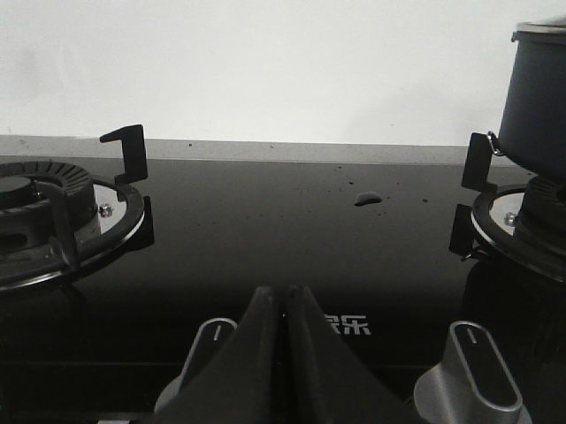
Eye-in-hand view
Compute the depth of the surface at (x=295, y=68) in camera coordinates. That's 53.0 cm.
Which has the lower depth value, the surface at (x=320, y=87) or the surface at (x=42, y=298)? The surface at (x=42, y=298), it seems.
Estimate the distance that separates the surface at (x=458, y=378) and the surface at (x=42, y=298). The distance is about 22.6 cm.
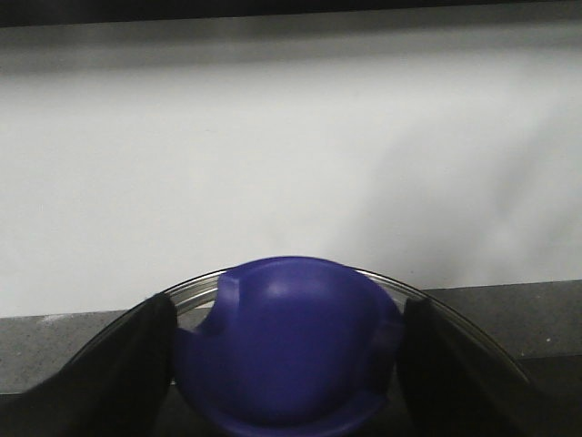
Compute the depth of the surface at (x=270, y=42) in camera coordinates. That's 35.2 cm.
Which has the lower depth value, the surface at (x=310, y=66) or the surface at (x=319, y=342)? The surface at (x=319, y=342), it seems.
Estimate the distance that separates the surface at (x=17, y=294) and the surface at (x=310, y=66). The distance is about 38.1 cm.
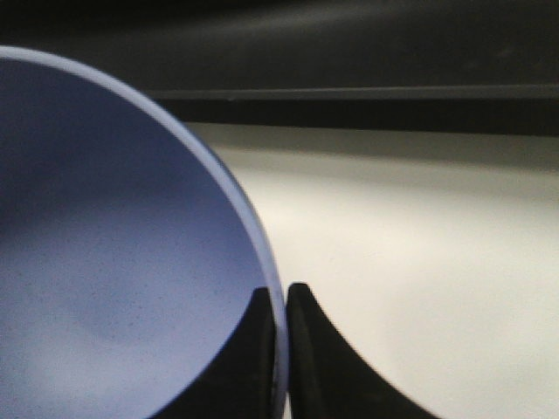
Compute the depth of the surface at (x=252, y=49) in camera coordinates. That's 33.3 cm.
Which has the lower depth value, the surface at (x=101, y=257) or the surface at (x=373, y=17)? The surface at (x=101, y=257), it seems.
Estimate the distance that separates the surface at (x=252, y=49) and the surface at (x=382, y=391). The distance is about 30.7 cm.
